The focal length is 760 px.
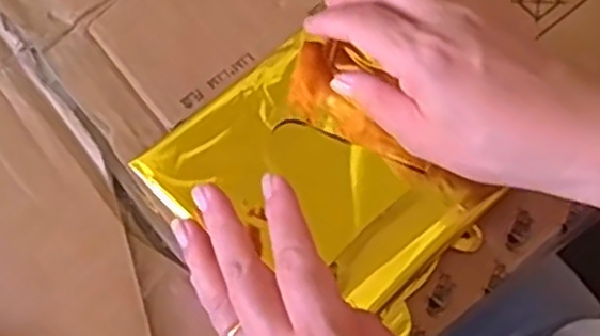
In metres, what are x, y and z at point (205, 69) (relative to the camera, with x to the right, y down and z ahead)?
(-0.052, -0.053, 0.409)

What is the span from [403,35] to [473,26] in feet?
0.099

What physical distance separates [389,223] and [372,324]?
67 millimetres

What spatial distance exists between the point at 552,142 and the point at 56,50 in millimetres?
255

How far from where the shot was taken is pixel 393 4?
361 mm

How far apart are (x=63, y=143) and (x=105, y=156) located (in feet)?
0.077

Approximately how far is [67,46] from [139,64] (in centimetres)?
4.2

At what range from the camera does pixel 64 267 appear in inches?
14.36

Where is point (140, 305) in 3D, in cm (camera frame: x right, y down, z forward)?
(-7.7, 6.6, 36.4)

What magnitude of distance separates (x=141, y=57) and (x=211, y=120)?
2.36 inches

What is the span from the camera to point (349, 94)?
0.388m

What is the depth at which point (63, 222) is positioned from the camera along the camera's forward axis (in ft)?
1.226

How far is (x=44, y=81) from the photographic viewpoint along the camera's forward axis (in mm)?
401

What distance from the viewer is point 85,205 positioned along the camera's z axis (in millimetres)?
378

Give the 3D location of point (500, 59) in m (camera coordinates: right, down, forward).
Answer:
(0.084, -0.047, 0.337)

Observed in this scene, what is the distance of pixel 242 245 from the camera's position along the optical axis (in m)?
0.335

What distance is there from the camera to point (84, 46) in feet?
1.340

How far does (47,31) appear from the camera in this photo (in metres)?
0.411
